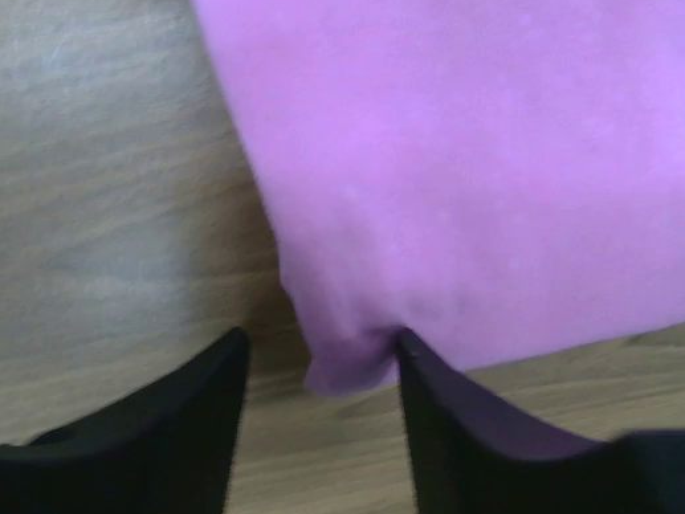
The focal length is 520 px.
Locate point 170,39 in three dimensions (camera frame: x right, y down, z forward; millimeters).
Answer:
(-40, -51, 122)

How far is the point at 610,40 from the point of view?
12.1 cm

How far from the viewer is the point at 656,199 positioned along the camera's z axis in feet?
0.444

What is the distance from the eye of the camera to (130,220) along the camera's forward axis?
13.6 cm

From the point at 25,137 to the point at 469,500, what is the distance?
0.127 meters

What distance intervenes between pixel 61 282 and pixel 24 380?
0.114ft

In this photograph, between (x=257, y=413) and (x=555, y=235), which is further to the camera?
(x=257, y=413)

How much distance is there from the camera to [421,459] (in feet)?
0.331

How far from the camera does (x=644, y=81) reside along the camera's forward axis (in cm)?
12.5

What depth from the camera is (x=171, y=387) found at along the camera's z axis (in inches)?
3.86

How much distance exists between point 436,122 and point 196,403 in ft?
0.270

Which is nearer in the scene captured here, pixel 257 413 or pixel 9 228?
pixel 9 228

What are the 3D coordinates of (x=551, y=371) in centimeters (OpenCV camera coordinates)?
(6.9, 3.8, 17.0)

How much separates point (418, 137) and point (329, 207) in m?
0.027

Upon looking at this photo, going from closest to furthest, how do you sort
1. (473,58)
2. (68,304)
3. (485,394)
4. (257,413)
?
(485,394) → (473,58) → (68,304) → (257,413)

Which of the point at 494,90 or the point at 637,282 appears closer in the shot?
the point at 494,90

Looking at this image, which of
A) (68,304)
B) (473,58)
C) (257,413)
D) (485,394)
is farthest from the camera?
(257,413)

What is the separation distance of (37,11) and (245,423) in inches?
4.86

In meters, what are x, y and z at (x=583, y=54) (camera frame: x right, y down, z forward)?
(0.056, -0.047, 0.121)

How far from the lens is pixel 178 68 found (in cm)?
12.5

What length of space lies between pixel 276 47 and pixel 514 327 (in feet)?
0.318

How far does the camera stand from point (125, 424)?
0.079 metres

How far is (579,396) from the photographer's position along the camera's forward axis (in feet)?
0.574
